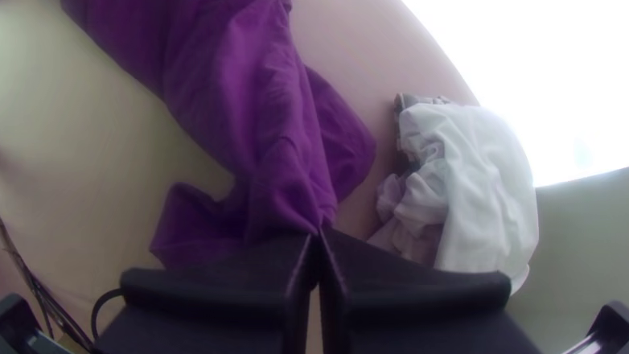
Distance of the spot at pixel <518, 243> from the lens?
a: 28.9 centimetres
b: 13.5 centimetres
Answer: a
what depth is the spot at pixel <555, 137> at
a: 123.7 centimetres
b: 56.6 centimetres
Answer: b
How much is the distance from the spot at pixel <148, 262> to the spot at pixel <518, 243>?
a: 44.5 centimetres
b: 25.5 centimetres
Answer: a
